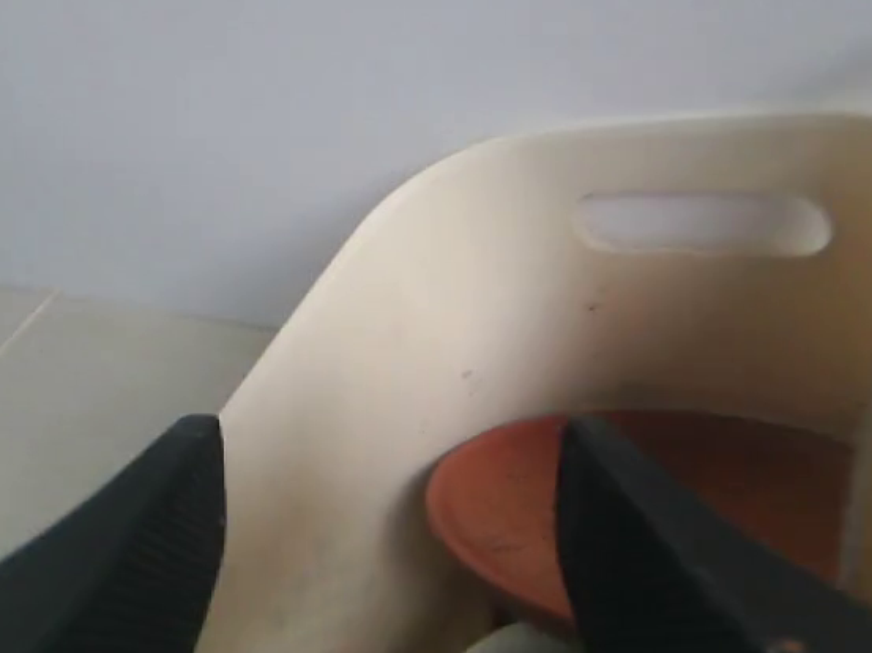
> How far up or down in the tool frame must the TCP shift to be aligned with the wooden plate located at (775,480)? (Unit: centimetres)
Down 8.0 cm
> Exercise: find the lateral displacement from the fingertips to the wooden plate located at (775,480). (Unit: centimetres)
Right 12.4 cm
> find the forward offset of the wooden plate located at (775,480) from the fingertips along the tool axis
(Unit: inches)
4.1 in
